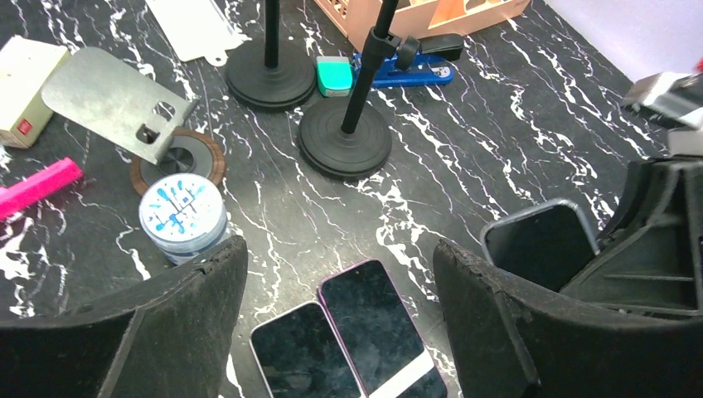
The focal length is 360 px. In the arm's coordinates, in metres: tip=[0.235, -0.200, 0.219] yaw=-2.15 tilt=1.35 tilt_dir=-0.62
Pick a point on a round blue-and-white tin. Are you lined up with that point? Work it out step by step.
Round blue-and-white tin: at (181, 206)
Where the gripper would land if lowered straight down: (302, 319)
Error right in the image ≈ -0.106 m
Error up in the image ≈ 0.076 m
Image right, in the arm's axes = (cos(yaw), sin(yaw)) = (cos(-2.15), sin(-2.15)) = (-0.547, -0.837)
Image up, in the arm's axes = (-sin(yaw), cos(yaw)) = (0.837, -0.547)
Move = error right × image right + error up × image up = -0.106 × (-0.547, -0.837) + 0.076 × (0.837, -0.547) = (0.122, 0.047) m
Goal = tip + move = (0.235, -0.200) + (0.122, 0.047) = (0.357, -0.153) m
Distance to move = √(0.122² + 0.047²) = 0.131 m
Lined up (within 0.02 m)? 0.131 ≥ 0.02, so no
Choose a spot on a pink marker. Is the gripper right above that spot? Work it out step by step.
Pink marker: at (62, 173)
Where the gripper would land if lowered straight down: (302, 319)
Error right in the image ≈ -0.233 m
Error up in the image ≈ 0.125 m
Image right, in the arm's axes = (cos(yaw), sin(yaw)) = (cos(-2.15), sin(-2.15)) = (-0.547, -0.837)
Image up, in the arm's axes = (-sin(yaw), cos(yaw)) = (0.837, -0.547)
Move = error right × image right + error up × image up = -0.233 × (-0.547, -0.837) + 0.125 × (0.837, -0.547) = (0.232, 0.127) m
Goal = tip + move = (0.235, -0.200) + (0.232, 0.127) = (0.467, -0.073) m
Distance to move = √(0.232² + 0.127²) = 0.264 m
Lined up (within 0.02 m)? 0.264 ≥ 0.02, so no
